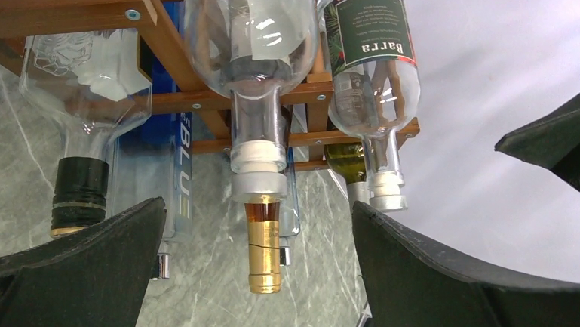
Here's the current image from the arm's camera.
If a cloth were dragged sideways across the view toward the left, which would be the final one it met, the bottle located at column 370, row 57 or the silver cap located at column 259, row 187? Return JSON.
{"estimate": "the silver cap"}
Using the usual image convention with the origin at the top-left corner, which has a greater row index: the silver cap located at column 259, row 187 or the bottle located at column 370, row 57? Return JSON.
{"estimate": "the silver cap"}
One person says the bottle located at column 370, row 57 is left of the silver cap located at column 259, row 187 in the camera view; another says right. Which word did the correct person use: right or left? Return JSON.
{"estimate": "right"}
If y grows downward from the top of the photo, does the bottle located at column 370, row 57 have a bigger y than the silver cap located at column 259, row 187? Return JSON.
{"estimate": "no"}
